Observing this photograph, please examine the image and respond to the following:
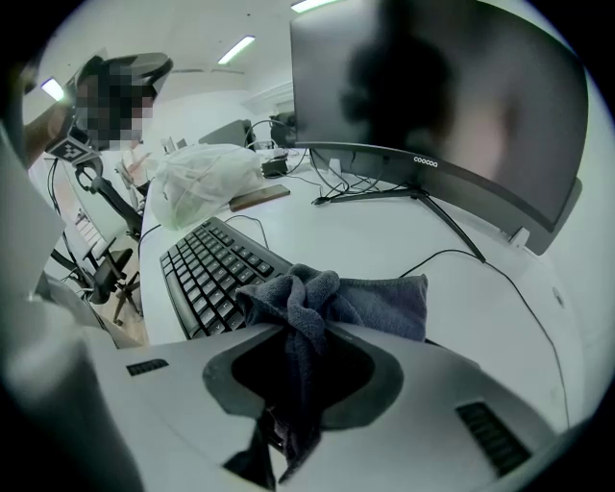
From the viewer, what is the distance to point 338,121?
24.3 cm

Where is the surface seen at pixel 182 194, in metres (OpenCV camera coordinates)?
(-0.291, -0.124, 0.266)

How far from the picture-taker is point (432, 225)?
23.2cm

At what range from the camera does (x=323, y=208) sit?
0.29 m

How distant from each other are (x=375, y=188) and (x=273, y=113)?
457.4 cm

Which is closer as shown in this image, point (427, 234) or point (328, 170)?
point (427, 234)

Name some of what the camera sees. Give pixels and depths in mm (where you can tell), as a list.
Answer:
- monitor (433,97)
- dark grey terry cloth (332,298): 108 mm

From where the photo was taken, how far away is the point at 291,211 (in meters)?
0.29

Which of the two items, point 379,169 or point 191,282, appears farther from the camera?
point 379,169

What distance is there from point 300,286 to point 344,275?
0.09m

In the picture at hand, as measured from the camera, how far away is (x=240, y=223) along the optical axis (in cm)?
27.7

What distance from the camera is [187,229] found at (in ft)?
0.92

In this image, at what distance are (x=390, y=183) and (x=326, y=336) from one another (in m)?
0.42

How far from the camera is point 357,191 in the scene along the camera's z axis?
12.82 inches

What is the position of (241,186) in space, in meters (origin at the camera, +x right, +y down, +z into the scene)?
(-0.173, -0.161, 0.350)

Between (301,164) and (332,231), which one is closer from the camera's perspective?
(332,231)

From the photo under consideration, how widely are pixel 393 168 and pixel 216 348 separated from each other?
46.6cm

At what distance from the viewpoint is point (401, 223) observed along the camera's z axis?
0.791 feet
